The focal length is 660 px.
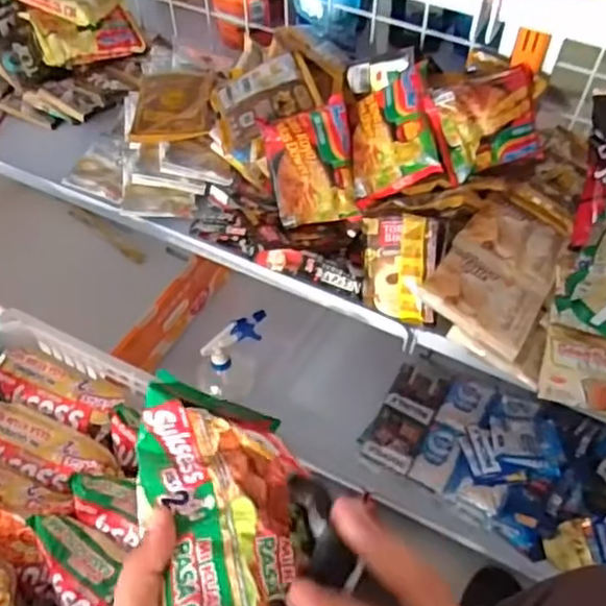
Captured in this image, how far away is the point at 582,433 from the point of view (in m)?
1.00

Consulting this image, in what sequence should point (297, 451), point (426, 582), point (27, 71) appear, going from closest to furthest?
point (426, 582)
point (27, 71)
point (297, 451)

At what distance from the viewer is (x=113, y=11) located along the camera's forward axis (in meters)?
0.96

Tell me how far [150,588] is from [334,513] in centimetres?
8.7

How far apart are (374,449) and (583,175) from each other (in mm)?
505

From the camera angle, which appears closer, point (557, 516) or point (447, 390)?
point (557, 516)

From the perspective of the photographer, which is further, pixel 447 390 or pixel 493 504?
pixel 447 390

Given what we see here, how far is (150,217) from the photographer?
803 millimetres

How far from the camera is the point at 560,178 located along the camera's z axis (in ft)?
2.47

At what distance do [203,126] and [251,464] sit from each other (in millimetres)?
562

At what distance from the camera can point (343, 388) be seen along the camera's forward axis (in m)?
1.08

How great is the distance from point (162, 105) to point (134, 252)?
0.49m

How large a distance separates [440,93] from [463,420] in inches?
21.41

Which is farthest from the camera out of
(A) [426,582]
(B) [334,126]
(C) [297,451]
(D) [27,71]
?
(C) [297,451]

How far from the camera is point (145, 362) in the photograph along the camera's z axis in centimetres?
104.5

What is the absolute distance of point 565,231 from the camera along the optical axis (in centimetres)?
73.5

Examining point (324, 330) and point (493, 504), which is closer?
point (493, 504)

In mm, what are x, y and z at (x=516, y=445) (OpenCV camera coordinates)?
(312, 208, 971)

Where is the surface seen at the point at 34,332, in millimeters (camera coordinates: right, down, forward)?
(-280, 30, 687)

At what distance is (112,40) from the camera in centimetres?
93.4

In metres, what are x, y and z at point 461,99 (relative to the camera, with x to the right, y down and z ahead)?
(0.166, -0.213, 0.691)

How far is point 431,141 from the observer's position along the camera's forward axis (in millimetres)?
688

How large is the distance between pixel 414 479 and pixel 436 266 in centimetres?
44.9
